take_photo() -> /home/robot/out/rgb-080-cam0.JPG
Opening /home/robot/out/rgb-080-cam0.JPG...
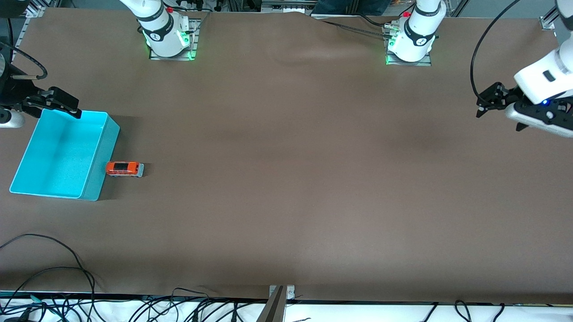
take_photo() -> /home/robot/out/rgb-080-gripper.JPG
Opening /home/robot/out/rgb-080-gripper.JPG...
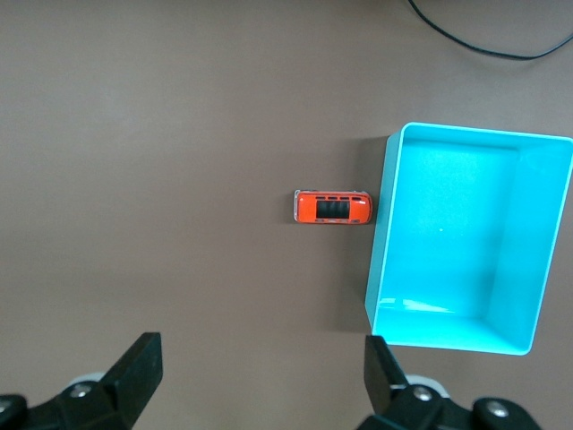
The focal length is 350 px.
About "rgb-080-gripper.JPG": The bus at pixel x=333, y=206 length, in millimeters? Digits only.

118

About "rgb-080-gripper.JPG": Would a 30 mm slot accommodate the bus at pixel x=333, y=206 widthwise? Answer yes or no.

no

